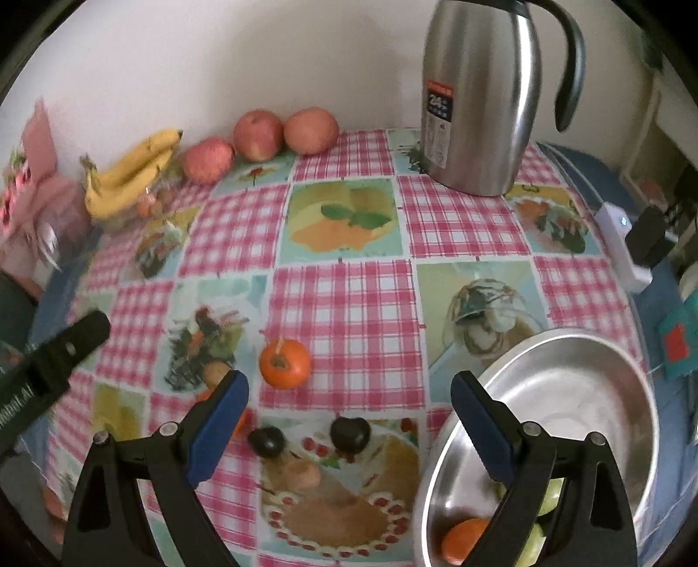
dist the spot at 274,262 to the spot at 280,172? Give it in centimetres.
14.7

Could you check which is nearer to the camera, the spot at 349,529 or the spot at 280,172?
spot at 349,529

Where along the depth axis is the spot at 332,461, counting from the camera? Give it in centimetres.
16.0

